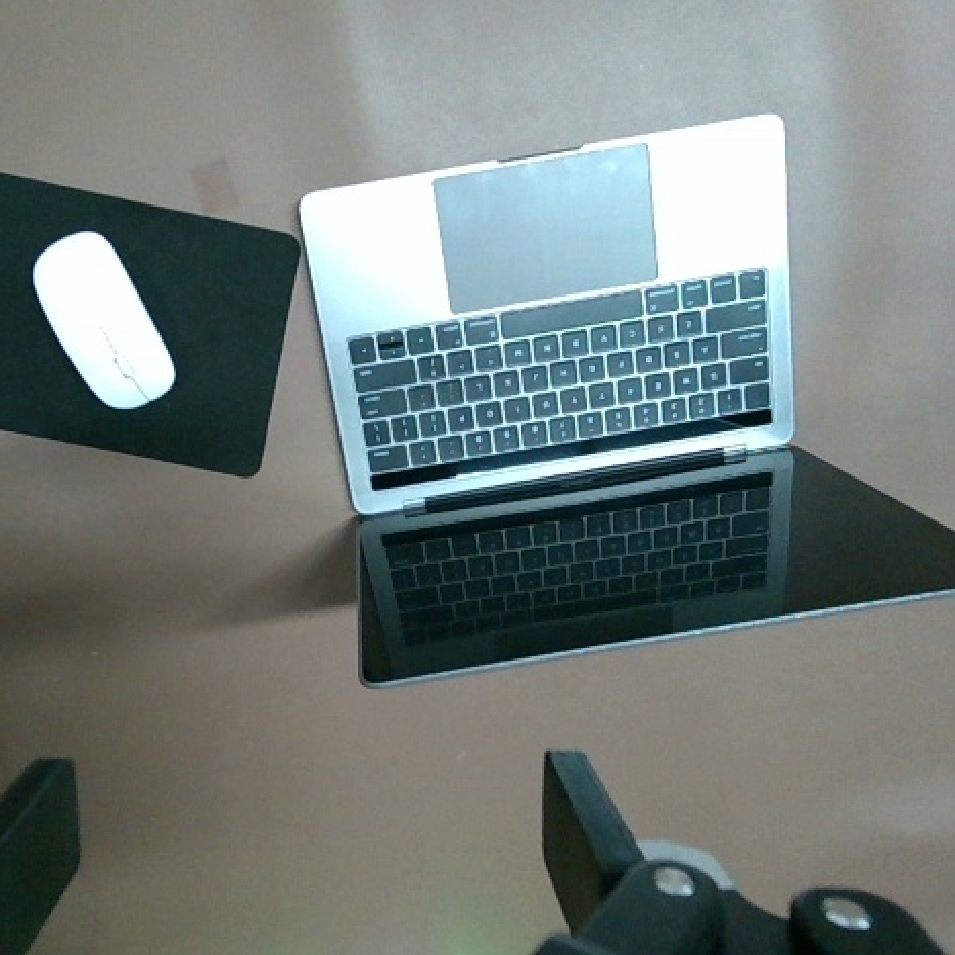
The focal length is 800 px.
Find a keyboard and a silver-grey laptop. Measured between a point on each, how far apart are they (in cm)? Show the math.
Keyboard: pixel (461, 393), depth ≈ 51.9 cm
Silver-grey laptop: pixel (551, 320), depth ≈ 50.9 cm
Gap in the image plane ≈ 7.3 cm
Depth gap = 51.9 - 50.9 = 1.0 cm
Straight-line distance = √(gap in the image plane² + depth gap²) = √(7.3² + 1.0²) = 7.4 cm
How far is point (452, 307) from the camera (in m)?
0.505
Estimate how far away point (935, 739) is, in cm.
59.7
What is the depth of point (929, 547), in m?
0.374
